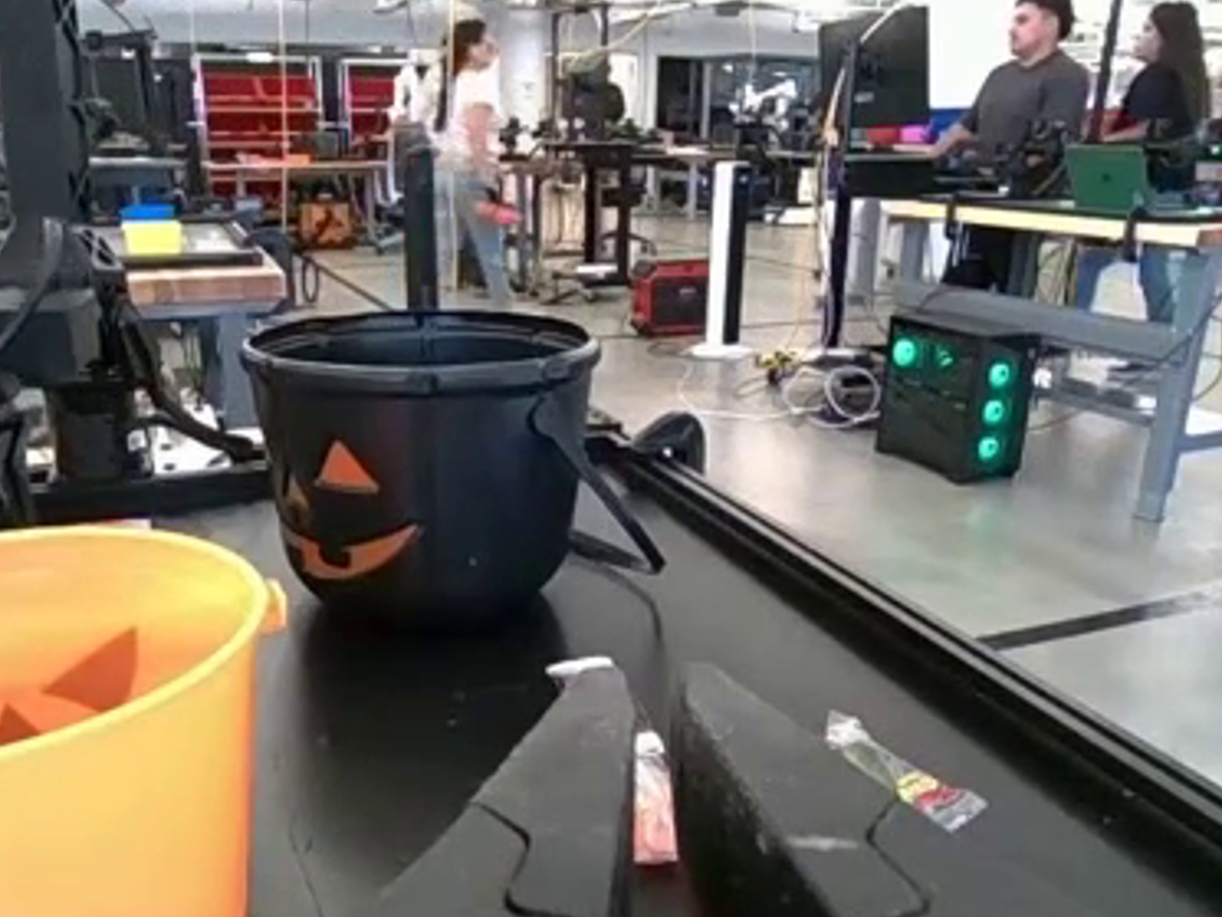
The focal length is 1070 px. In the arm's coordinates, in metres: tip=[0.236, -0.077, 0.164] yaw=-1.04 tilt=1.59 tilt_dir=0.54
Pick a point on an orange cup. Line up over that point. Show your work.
Orange cup: at (14, 826)
Spot straight below the gripper: below the image
Error right in the image ≈ -0.121 m
Error up in the image ≈ 0.091 m
Image right, in the arm's axes = (cos(yaw), sin(yaw)) = (cos(-1.04), sin(-1.04)) = (0.506, -0.862)
Image up, in the arm's axes = (-sin(yaw), cos(yaw)) = (0.862, 0.506)
Move = error right * image right + error up * image up = -0.121 * (0.506, -0.862) + 0.091 * (0.862, 0.506) = (0.017, 0.150) m
New position = tip + move = (0.236, -0.077) + (0.017, 0.150) = (0.253, 0.073) m
Length of the move = sqrt(0.017^2 + 0.150^2) = 0.151 m
Lined up before moving (within 0.02 m)? 0.151 >= 0.02, so no
